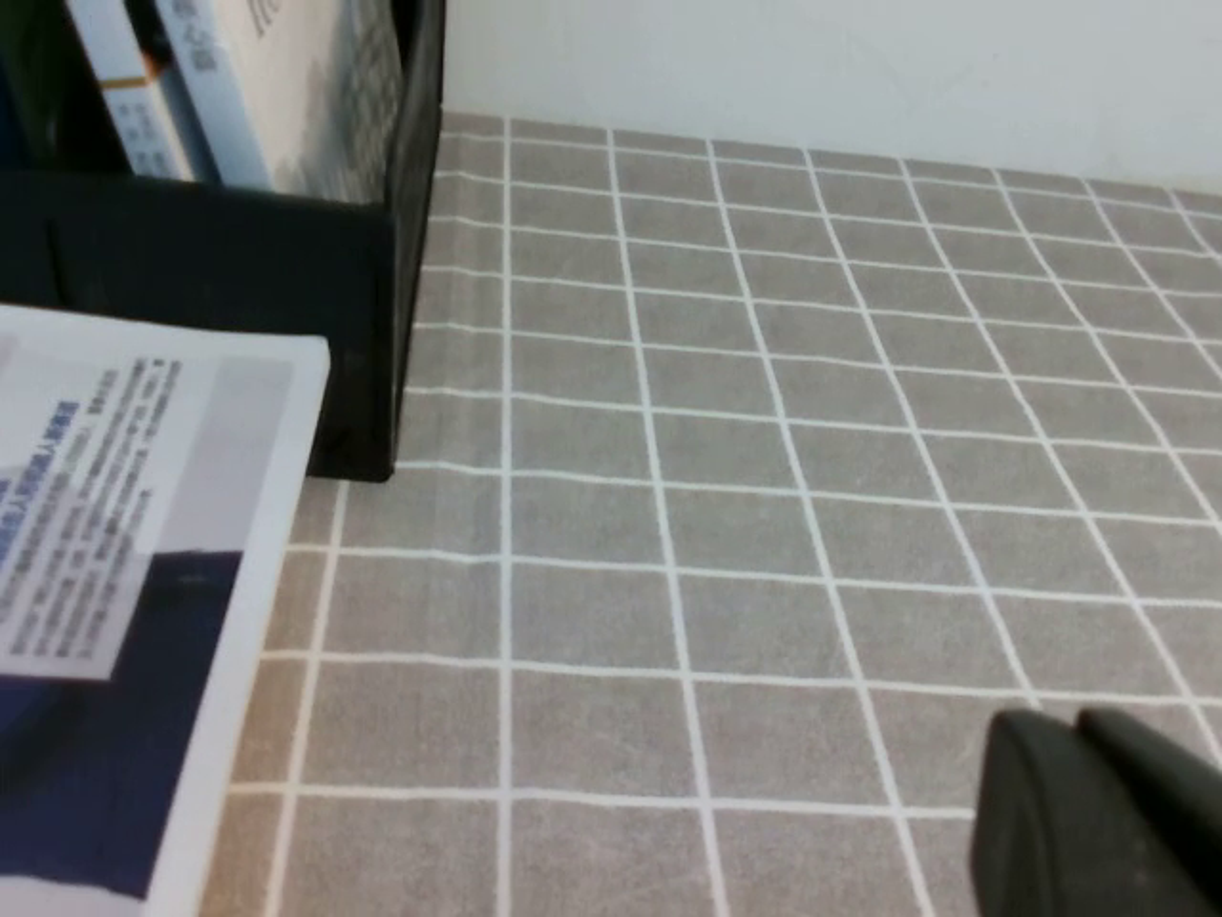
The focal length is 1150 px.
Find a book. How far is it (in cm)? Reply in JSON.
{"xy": [146, 96], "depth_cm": 28.4}
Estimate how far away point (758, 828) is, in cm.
28.2
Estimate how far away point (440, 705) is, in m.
0.29
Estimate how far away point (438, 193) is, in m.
0.49
